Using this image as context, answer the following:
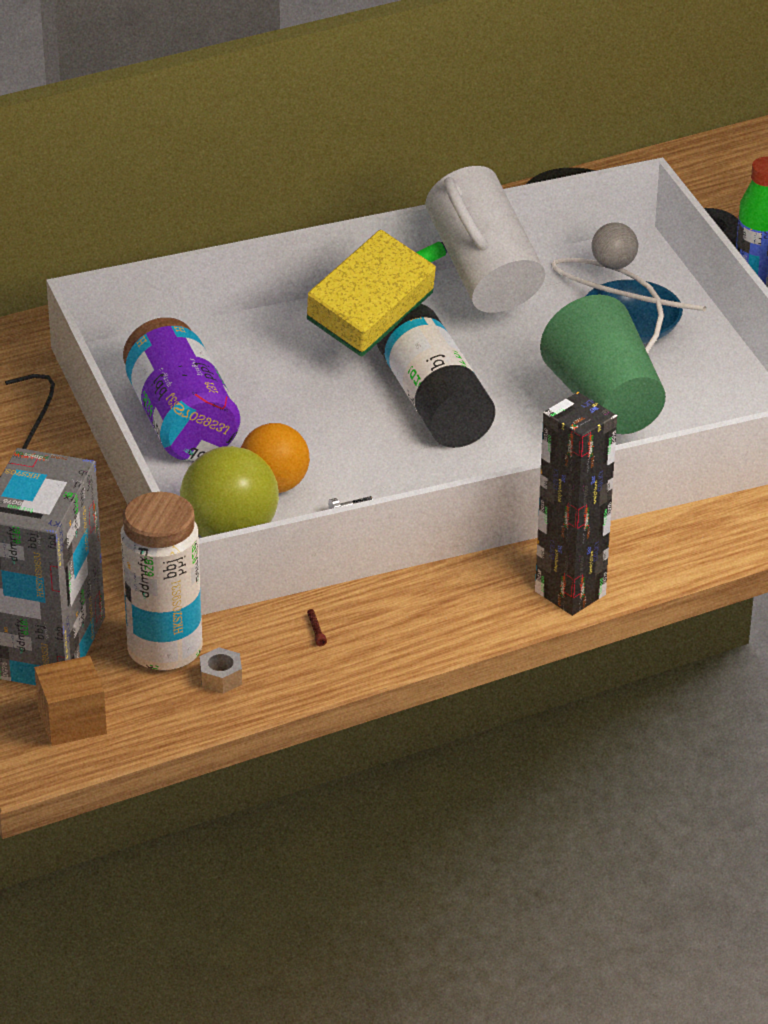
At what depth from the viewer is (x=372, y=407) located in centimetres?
283.0

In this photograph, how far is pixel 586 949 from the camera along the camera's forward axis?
3.382 meters

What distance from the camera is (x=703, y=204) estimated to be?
10.144 feet

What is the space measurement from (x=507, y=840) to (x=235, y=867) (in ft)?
0.981

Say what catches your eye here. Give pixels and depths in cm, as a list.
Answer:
- ball [614,245]: 290.2 cm

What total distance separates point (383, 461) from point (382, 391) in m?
0.101

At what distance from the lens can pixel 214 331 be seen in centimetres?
291.8

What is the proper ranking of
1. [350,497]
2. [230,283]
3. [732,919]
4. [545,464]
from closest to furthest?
[545,464], [350,497], [230,283], [732,919]

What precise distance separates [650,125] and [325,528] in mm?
806

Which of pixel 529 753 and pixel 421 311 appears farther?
pixel 529 753

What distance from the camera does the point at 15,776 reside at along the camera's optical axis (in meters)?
2.464

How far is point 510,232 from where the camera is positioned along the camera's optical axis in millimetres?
2843

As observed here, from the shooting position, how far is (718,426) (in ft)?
8.832

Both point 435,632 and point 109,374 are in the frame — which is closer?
point 435,632

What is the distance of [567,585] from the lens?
2.601 metres

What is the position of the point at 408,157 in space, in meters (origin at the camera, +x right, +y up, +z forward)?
(0.024, 0.344, 3.112)

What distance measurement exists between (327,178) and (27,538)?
0.751 metres

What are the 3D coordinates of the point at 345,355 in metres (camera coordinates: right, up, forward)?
(-0.035, 0.141, 2.891)
